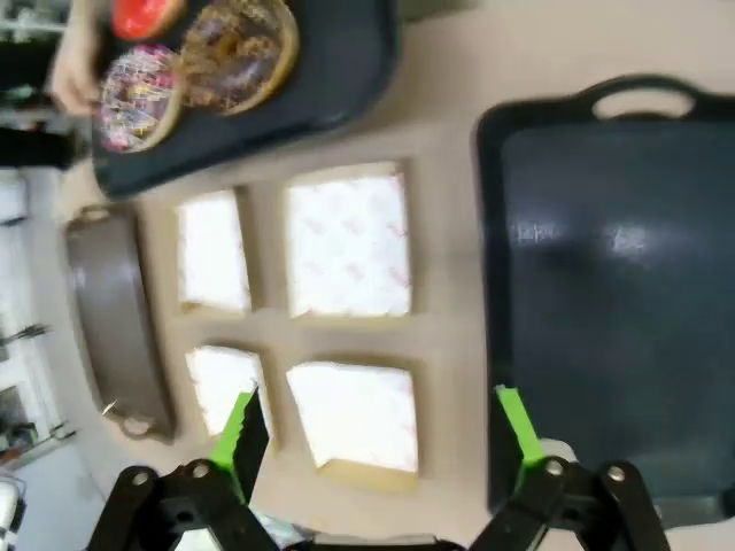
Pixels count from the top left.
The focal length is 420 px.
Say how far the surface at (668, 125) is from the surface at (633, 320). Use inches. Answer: I get 6.4 in.
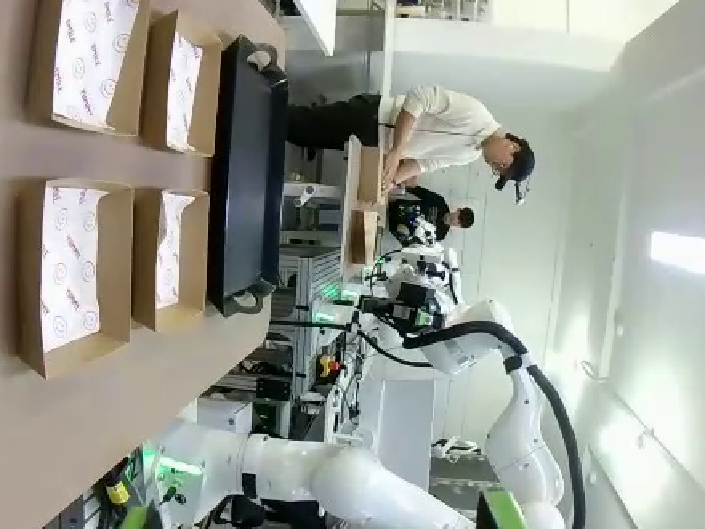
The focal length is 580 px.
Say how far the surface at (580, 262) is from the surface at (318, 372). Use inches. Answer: I get 117.7 in.
